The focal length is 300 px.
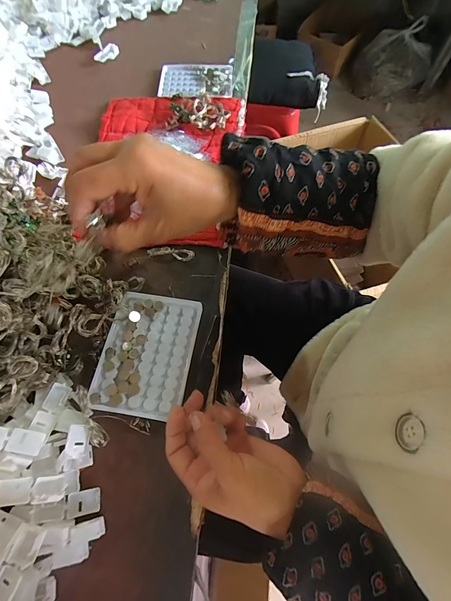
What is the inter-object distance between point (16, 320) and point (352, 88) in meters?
1.94

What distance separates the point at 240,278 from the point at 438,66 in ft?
6.21

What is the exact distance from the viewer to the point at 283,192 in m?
0.25

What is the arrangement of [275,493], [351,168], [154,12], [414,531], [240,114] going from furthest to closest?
[154,12] > [240,114] > [351,168] > [275,493] > [414,531]

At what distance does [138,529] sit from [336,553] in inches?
6.79

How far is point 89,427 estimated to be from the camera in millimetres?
288

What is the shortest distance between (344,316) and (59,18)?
800mm

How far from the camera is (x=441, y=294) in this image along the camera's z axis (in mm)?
204

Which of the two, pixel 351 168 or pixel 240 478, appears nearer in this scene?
pixel 240 478

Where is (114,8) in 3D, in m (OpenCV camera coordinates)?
(-0.237, -0.622, 0.644)

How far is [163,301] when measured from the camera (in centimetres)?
34.8

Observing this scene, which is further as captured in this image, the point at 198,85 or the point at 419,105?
the point at 419,105

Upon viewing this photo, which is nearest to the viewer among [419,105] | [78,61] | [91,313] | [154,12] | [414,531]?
[414,531]

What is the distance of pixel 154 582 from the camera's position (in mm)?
263

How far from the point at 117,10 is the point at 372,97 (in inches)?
58.15

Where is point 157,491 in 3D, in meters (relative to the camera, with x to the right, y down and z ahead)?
(-0.065, 0.183, 0.290)

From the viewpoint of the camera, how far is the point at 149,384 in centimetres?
31.2

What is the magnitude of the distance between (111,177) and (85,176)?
0.057 feet

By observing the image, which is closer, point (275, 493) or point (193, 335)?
point (275, 493)

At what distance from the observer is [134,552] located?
27.1cm

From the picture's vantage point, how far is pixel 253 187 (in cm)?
23.5

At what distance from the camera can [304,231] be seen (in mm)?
285

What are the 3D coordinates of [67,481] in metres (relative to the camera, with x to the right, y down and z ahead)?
(-0.147, 0.169, 0.281)
